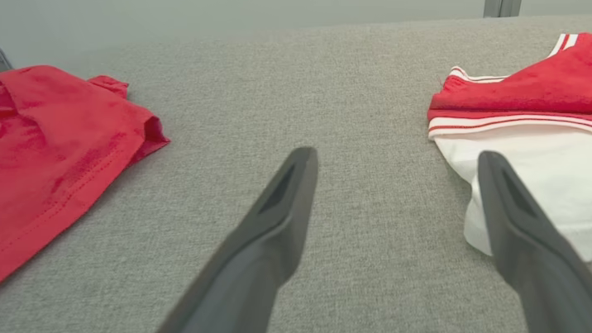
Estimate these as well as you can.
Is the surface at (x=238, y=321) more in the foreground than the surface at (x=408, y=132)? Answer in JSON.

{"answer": true}

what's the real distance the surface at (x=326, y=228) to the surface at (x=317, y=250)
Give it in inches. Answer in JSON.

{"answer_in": 0.5}

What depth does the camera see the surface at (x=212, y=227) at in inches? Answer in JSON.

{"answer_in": 9.1}

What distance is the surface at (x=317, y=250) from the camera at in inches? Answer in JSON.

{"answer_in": 8.2}

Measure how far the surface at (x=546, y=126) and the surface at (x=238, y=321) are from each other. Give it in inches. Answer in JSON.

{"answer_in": 8.4}

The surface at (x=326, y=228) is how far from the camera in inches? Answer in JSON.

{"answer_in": 8.5}

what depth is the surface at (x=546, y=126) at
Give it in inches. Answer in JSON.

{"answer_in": 8.2}

